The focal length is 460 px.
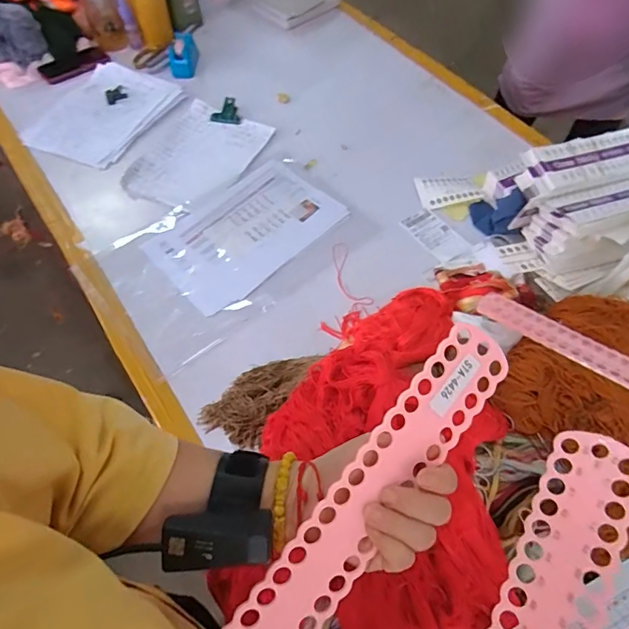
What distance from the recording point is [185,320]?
30.68 inches

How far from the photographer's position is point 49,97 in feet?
3.607

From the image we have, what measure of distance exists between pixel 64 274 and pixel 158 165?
0.832m

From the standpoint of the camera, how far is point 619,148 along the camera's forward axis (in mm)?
760

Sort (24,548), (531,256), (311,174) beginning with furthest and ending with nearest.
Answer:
(311,174)
(531,256)
(24,548)

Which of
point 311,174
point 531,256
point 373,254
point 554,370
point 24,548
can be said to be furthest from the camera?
point 311,174

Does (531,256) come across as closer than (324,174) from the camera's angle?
Yes

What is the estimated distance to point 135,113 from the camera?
1.068m

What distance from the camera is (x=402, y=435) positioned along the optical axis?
0.318 metres

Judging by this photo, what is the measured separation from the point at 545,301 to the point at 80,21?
4.217 ft

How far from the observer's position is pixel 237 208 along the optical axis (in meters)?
0.914

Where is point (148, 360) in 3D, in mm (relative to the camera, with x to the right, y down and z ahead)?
(-262, 75, 736)

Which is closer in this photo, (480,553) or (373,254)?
(480,553)

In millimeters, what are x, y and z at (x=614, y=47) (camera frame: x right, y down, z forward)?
(759, -671, 1132)

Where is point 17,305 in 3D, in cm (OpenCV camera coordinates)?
(-103.0, -3.0, 163.1)

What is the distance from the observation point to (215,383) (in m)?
0.711

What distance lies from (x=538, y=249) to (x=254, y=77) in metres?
0.806

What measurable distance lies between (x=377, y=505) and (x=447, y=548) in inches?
7.09

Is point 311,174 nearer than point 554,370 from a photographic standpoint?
No

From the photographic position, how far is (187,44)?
3.690ft

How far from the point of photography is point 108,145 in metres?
1.004

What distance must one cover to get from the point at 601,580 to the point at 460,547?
0.164 m

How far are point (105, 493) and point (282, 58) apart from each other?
117.0cm
